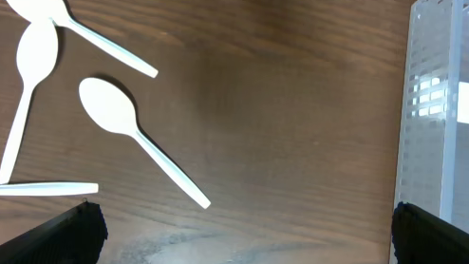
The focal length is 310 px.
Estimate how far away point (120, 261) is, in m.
0.287
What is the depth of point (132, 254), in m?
0.289
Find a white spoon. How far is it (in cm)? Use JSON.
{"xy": [105, 102], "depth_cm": 30.1}
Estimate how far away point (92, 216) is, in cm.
9.1
